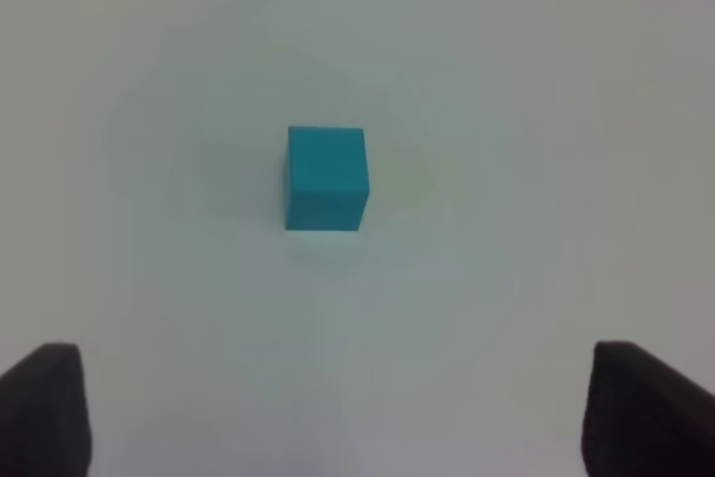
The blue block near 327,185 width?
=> 4.1 cm.
